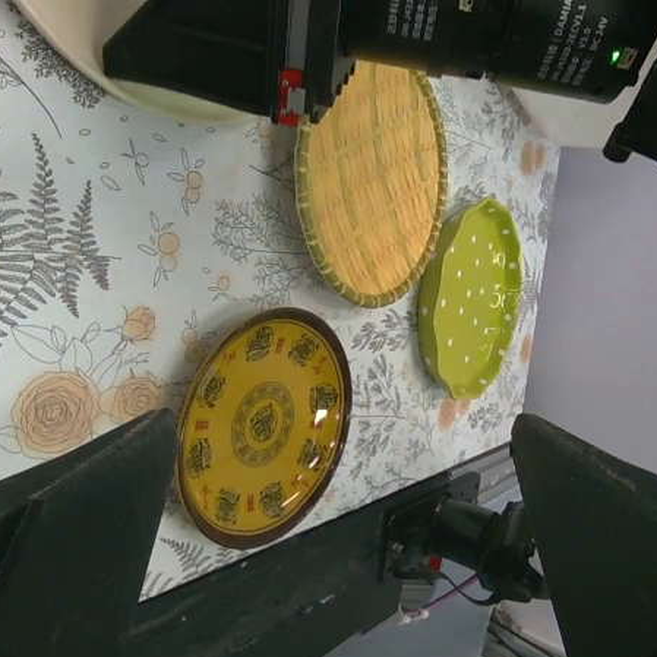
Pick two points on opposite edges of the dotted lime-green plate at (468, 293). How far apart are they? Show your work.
True span ~ 18.5 cm
Edge pixels: (457, 397), (480, 202)
Span in pixels = sqrt((480 - 457)**2 + (397 - 202)**2) = 196 px
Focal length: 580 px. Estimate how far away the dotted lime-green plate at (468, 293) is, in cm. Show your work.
Depth = focal length * true span / span in pixels = 580 * 18.5 / 196 = 54.7 cm
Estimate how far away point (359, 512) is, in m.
0.49
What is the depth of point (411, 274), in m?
0.45
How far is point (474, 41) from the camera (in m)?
0.20
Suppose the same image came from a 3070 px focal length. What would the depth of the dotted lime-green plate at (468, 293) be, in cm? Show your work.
Depth = focal length * true span / span in pixels = 3070 * 18.5 / 196 = 289.8 cm
